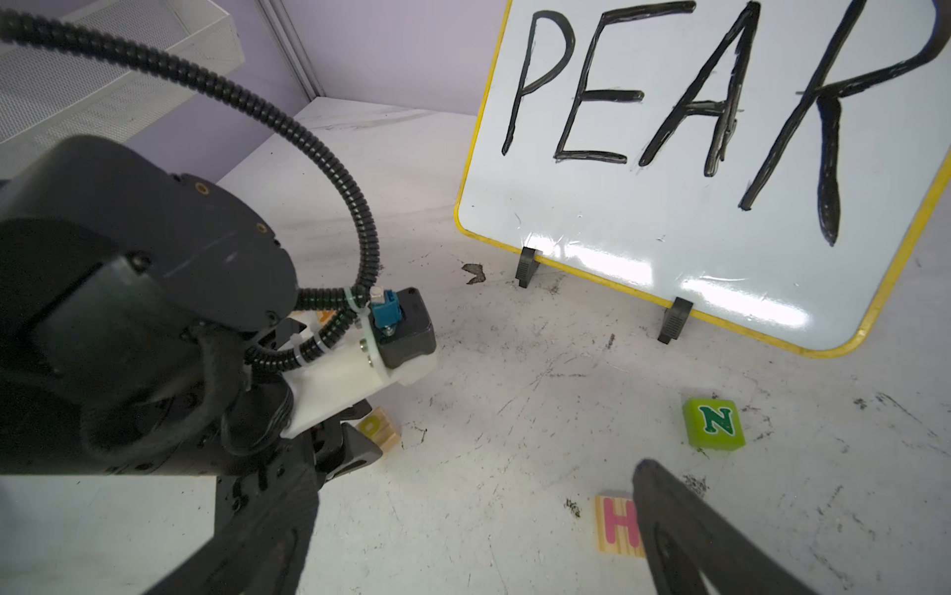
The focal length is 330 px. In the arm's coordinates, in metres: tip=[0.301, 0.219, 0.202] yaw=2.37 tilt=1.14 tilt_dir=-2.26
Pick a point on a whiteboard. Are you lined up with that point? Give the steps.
Whiteboard: at (787, 271)
Where the gripper would land, going straight down: (516, 538)
Error right in the image ~ 0.216 m
Error up in the image ~ 0.146 m
Image right, in the arm's axes = (cos(yaw), sin(yaw)) = (cos(2.37), sin(2.37)) = (-0.717, 0.697)
Image up, in the arm's axes = (-sin(yaw), cos(yaw)) = (-0.697, -0.717)
Move = error right * image right + error up * image up = 0.216 * (-0.717, 0.697) + 0.146 * (-0.697, -0.717) = (-0.257, 0.046) m
Target = tip + move = (0.301, 0.219) + (-0.257, 0.046) = (0.044, 0.265) m
Distance to move = sqrt((-0.257)**2 + 0.046**2) = 0.261 m
Lined up (within 0.02 m)? 0.261 >= 0.02, so no
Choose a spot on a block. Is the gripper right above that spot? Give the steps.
Block: at (711, 416)
Where the gripper would land, going straight down: (516, 538)
Error right in the image ~ 0.147 m
Error up in the image ~ 0.067 m
Image right, in the arm's axes = (cos(yaw), sin(yaw)) = (cos(2.37), sin(2.37)) = (-0.717, 0.697)
Image up, in the arm's axes = (-sin(yaw), cos(yaw)) = (-0.697, -0.717)
Move = error right * image right + error up * image up = 0.147 * (-0.717, 0.697) + 0.067 * (-0.697, -0.717) = (-0.152, 0.054) m
Target = tip + move = (0.301, 0.219) + (-0.152, 0.054) = (0.149, 0.273) m
Distance to move = sqrt((-0.152)**2 + 0.054**2) = 0.161 m
Lined up (within 0.02 m)? 0.161 >= 0.02, so no
